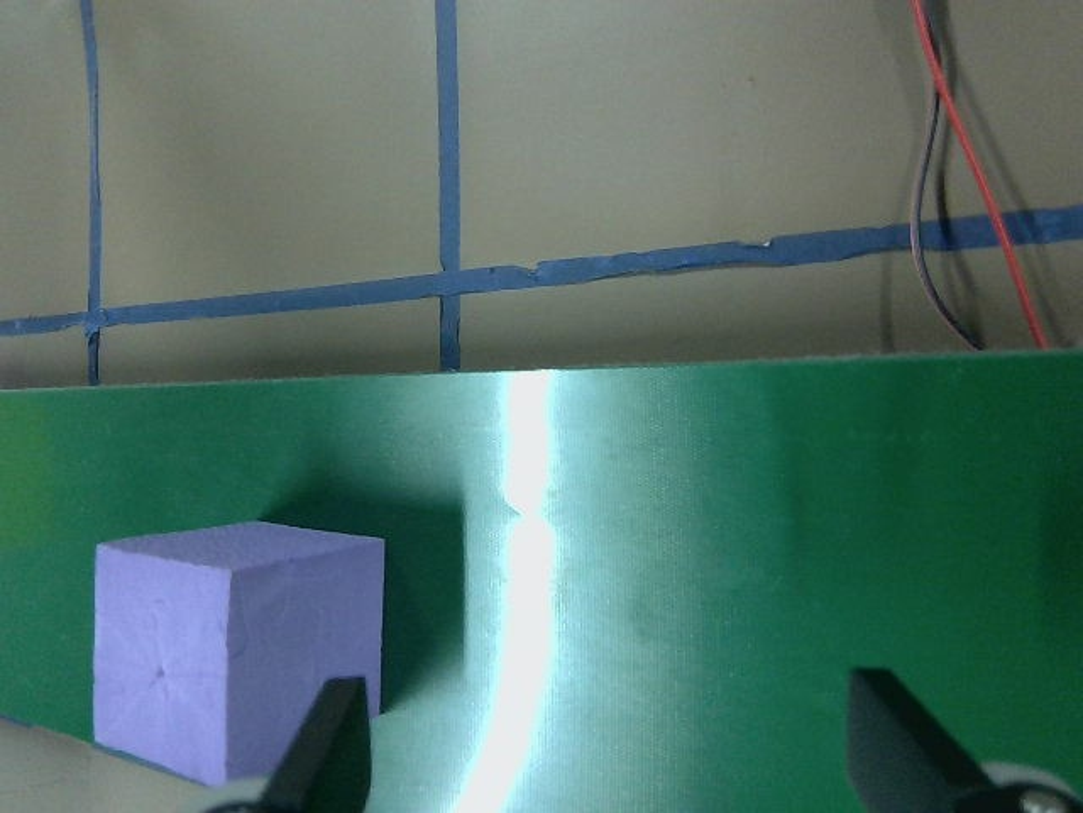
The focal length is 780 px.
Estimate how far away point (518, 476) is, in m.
0.23
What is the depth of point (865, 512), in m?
0.18
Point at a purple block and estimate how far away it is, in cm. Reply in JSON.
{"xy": [224, 625], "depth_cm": 20.0}
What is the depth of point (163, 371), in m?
0.41
